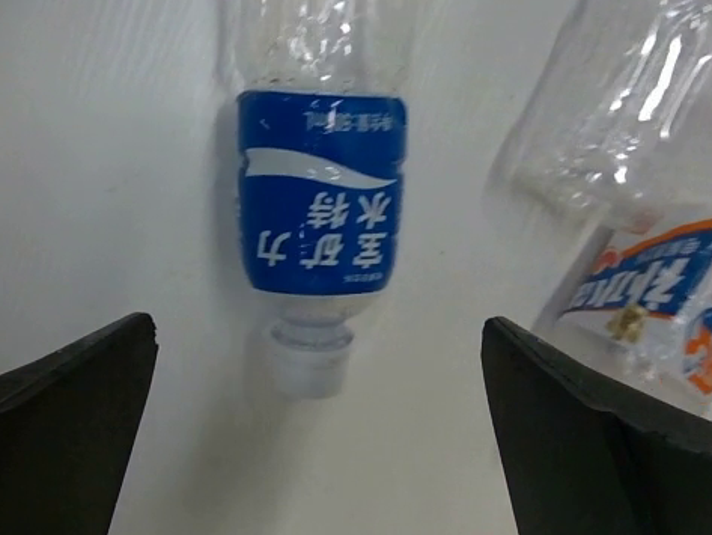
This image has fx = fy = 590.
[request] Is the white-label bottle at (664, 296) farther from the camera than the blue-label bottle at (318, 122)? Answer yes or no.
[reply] Yes
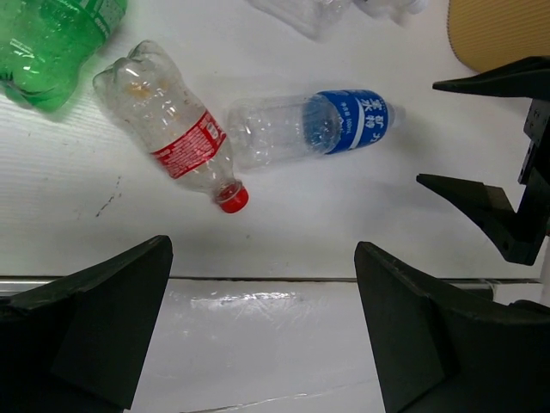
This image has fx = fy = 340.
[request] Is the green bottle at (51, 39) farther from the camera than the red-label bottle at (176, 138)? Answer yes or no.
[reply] No
